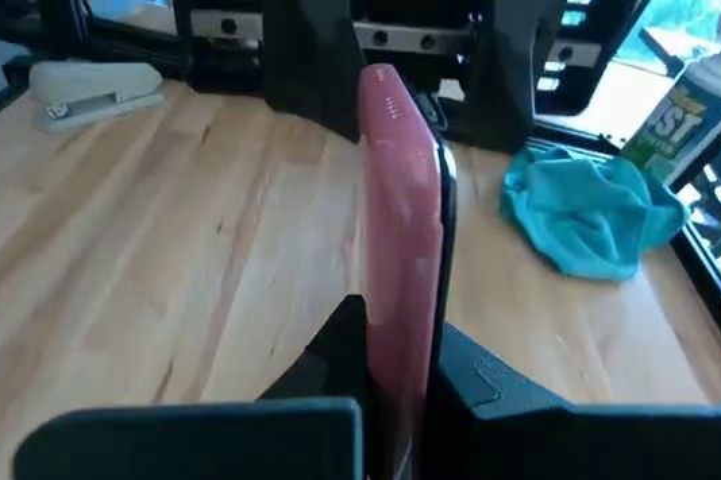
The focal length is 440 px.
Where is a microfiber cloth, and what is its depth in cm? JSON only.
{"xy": [596, 213], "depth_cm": 44.5}
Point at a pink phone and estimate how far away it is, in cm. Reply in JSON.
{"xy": [409, 162], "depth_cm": 5.9}
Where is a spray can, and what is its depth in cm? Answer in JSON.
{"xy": [709, 95], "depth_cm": 41.6}
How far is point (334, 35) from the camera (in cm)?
13.0
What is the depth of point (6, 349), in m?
0.27
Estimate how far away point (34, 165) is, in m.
0.38
